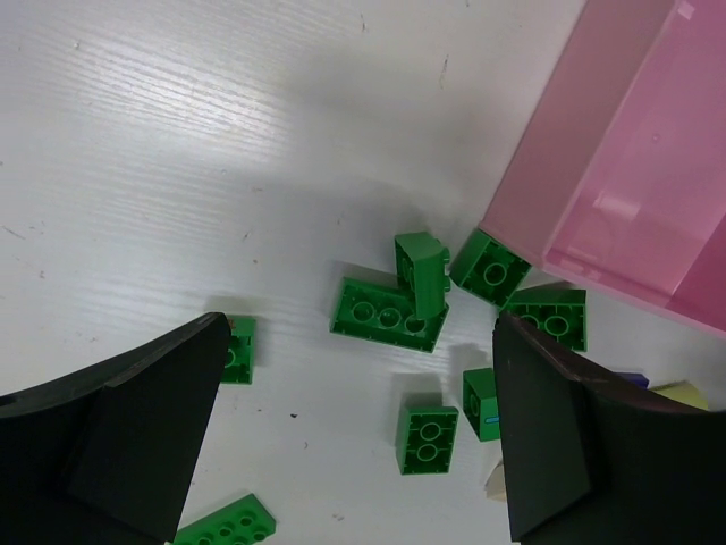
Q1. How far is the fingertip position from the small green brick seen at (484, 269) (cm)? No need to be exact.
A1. approx. 12 centimeters

